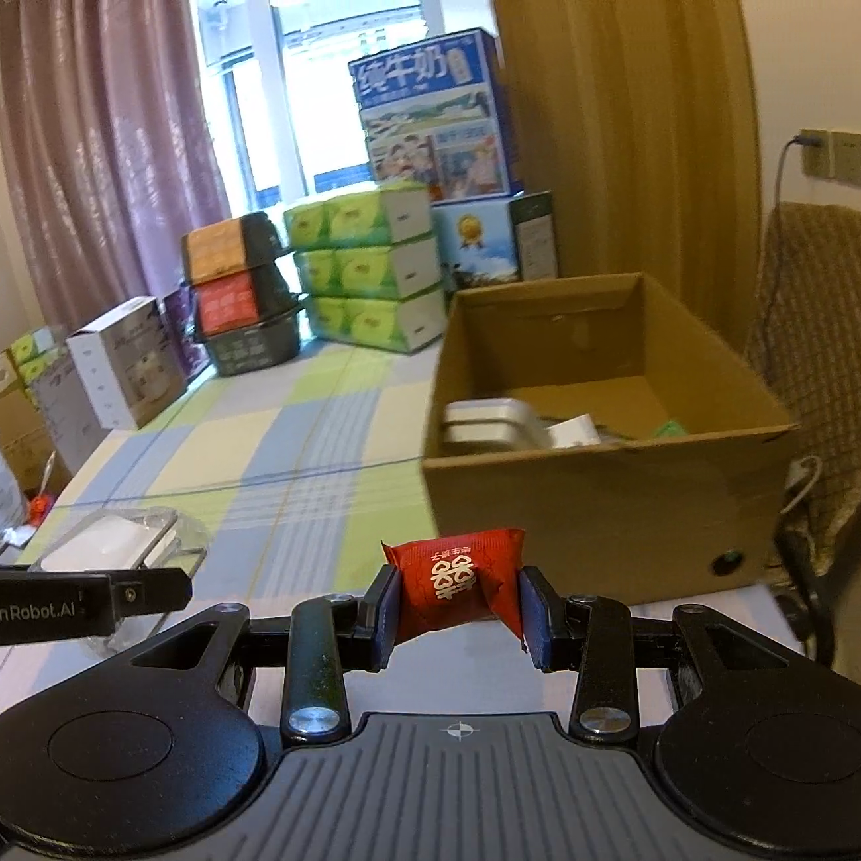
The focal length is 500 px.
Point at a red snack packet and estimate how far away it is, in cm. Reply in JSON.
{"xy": [461, 578], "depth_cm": 13.5}
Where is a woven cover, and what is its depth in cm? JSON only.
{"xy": [848, 324], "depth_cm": 56.2}
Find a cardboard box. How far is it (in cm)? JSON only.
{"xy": [123, 354], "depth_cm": 64.0}
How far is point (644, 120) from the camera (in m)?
0.690
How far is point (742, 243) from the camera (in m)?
0.823
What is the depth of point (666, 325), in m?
0.450
